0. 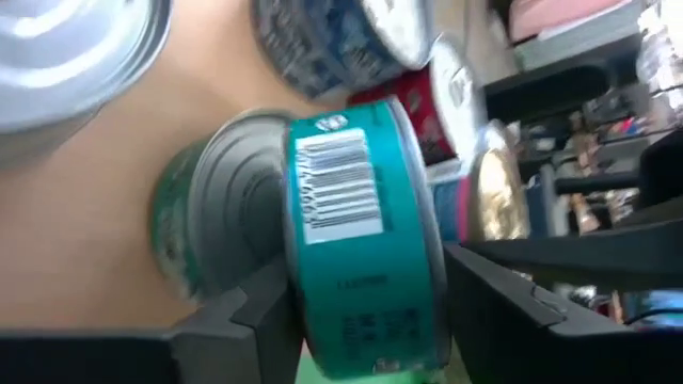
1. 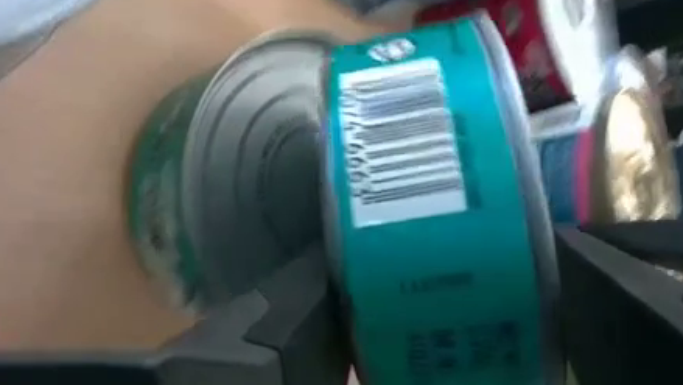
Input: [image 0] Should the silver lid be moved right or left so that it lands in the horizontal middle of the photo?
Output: Left
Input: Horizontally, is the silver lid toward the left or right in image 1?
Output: Right
